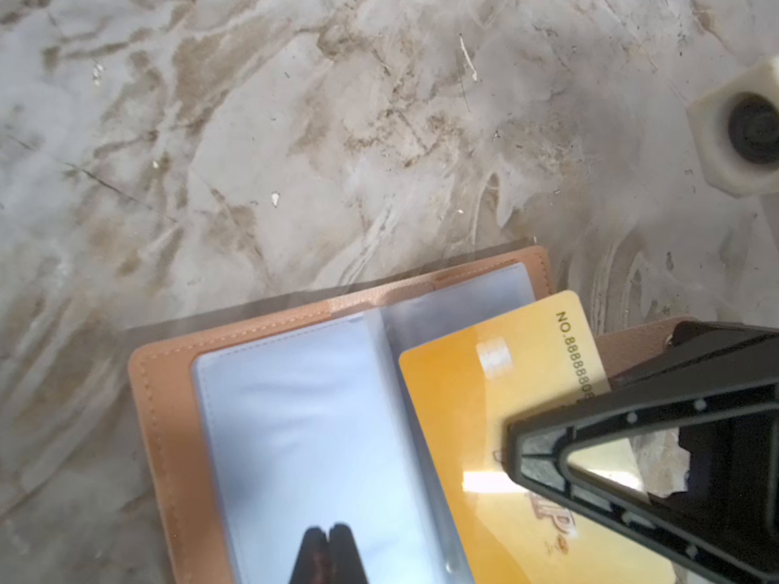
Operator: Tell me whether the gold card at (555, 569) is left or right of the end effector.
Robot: right
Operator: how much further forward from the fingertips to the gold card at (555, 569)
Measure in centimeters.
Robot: around 1.9 cm
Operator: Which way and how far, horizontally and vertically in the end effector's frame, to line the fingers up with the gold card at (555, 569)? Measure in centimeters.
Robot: 6.6 cm to the right, 3.6 cm down
